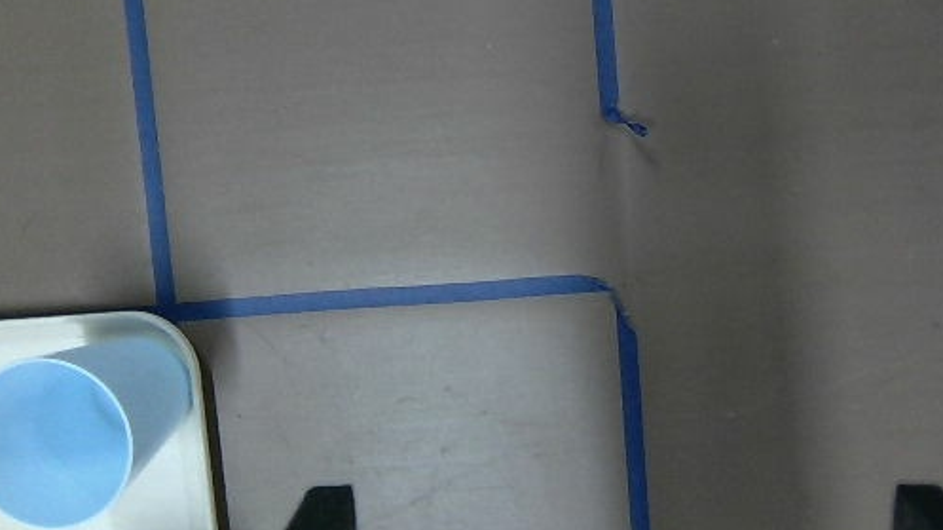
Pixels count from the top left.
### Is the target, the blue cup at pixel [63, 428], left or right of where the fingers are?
Left.

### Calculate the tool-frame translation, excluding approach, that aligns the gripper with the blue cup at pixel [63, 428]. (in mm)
257 mm to the left and 89 mm down.

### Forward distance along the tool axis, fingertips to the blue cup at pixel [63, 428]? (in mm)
~254 mm.

